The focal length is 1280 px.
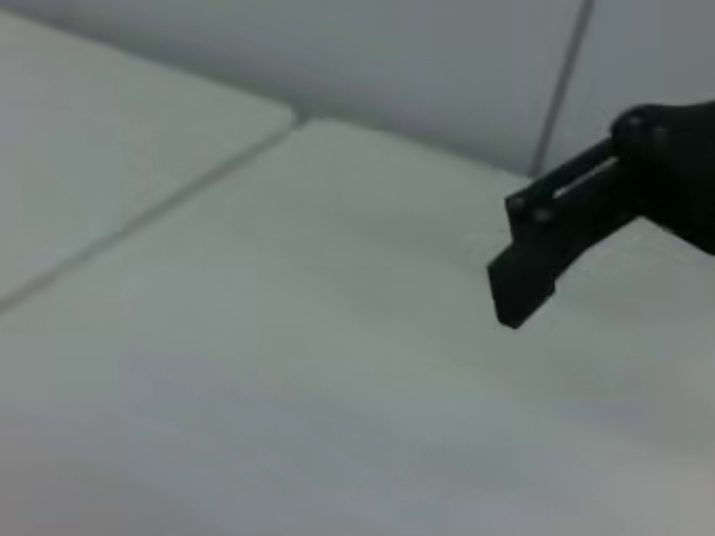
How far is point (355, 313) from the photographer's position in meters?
0.66

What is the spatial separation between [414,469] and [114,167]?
1.017ft

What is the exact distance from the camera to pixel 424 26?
35.86 inches

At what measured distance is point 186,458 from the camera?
20.21 inches

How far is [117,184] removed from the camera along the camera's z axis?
740 millimetres

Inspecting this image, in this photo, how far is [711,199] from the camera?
44.1 centimetres

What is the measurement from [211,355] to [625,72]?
0.42 m

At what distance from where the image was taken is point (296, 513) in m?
0.50

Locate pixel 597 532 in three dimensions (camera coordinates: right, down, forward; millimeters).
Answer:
(96, 107, 536)

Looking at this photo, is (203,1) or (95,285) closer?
(95,285)

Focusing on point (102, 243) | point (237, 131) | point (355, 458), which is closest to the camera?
point (355, 458)

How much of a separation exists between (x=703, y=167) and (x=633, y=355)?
260 millimetres

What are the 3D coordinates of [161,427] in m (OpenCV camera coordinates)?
(-0.081, 0.066, 0.529)

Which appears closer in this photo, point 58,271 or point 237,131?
point 58,271

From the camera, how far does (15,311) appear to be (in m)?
0.59

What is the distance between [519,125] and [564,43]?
0.215ft

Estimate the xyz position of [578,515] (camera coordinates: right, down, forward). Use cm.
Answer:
(9.0, 10.2, 54.4)

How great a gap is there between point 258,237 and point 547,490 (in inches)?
9.40

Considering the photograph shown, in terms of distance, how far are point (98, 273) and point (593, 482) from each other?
25.7cm

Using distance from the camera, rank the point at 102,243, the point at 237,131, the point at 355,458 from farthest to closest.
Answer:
the point at 237,131
the point at 102,243
the point at 355,458

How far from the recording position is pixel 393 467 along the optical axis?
0.54 m

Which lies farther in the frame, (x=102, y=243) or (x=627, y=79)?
(x=627, y=79)

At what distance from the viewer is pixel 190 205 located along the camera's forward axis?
0.74 metres
